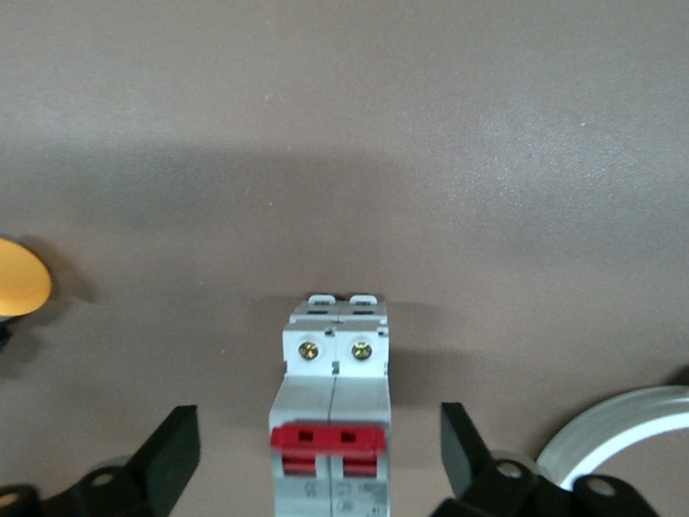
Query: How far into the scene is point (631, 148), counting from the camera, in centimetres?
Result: About 16.0cm from the camera.
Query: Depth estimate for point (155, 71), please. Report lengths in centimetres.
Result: That's 16.6cm.
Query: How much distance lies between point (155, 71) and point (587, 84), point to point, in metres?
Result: About 0.169m.
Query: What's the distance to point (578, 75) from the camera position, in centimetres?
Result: Its depth is about 15.6cm.
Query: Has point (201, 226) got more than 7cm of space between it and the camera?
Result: yes
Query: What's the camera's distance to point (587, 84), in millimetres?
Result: Roughly 157mm from the viewpoint.
